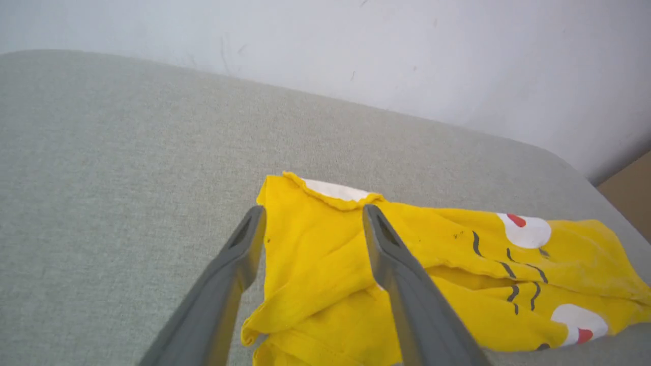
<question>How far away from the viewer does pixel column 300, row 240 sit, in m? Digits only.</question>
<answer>0.183</answer>
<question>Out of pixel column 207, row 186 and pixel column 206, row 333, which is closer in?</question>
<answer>pixel column 206, row 333</answer>
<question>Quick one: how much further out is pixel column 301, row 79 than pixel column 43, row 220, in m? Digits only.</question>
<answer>0.390</answer>
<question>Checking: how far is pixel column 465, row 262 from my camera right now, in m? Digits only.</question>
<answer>0.217</answer>
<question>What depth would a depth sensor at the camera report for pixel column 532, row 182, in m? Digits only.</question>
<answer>0.356</answer>
